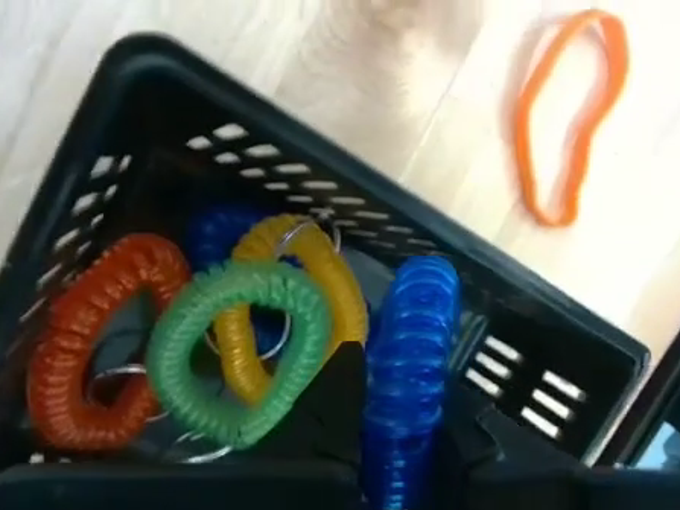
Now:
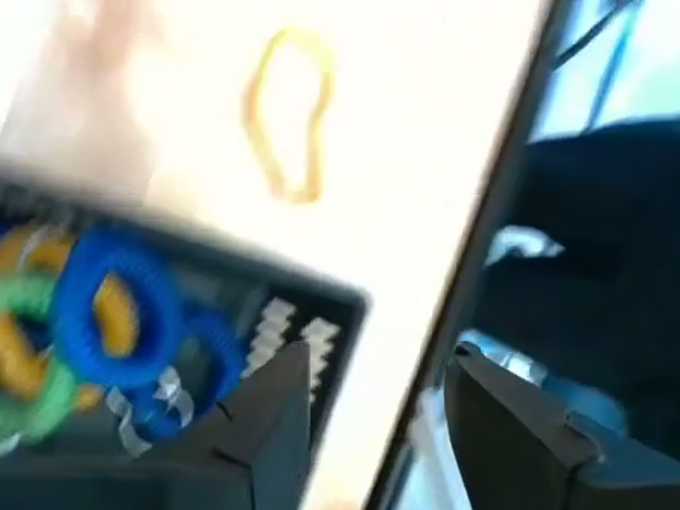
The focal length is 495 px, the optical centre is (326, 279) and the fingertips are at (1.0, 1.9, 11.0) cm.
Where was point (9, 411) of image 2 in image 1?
[228, 417]
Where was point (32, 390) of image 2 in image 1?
[252, 396]
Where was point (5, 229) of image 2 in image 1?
[259, 219]
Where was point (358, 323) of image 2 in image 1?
[632, 383]
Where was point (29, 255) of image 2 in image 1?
[283, 247]
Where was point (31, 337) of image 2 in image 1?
[260, 336]
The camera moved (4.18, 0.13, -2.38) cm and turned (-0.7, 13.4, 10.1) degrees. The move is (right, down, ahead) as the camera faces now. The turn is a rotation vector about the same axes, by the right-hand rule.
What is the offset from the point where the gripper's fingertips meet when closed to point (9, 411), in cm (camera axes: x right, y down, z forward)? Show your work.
In image 1: (228, 417)
Lens distortion: small
With the camera's turn undone = (228, 417) rotated by (0.7, -13.4, -10.1) degrees = (129, 447)
Disparity in x = 129 - 9 = 120 px
Pixels from centre = 129 - 326 = -197 px
Depth = (focal length * move right - pixels from centre * move ahead) / disparity = (495 * 4.18 - (-197) * (-2.38)) / 120 = (2069.1 - 468.86) / 120 = 1600.24 / 120 = 13.3 cm
Right of the camera = (x - centre x) * depth / focal length = (9 - 326) * 13.3 / 495 = -8.5 cm
Down from the camera = (y - centre y) * depth / focal length = (411 - 279) * 13.3 / 495 = 3.5 cm
From the fingertips = (right, down, depth) - fingertips = (-8.5, 3.5, 13.3) - (1.0, 1.9, 11.0) = (-9.5, 1.6, 2.3) cm
If I closed now, would that point be between the fingertips? no
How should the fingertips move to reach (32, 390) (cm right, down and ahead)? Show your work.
In image 1: (252, 396)
Lens distortion: small
With the camera's turn undone = (252, 396) rotated by (0.7, -13.4, -10.1) degrees = (151, 419)
Disparity in x = 151 - 32 = 119 px
Pixels from centre = 151 - 326 = -175 px
Depth = (focal length * move right - pixels from centre * move ahead) / disparity = (495 * 4.18 - (-175) * (-2.38)) / 119 = (2069.1 - 416.5) / 119 = 1652.6 / 119 = 13.9 cm
Right of the camera ≈ -8.4 cm
Down from the camera ≈ 3.2 cm
From the fingertips = (right, down, depth) - fingertips = (-8.4, 3.2, 13.9) - (1.0, 1.9, 11.0) = (-9.4, 1.3, 2.9) cm
If I closed now, would that point be between the fingertips? no
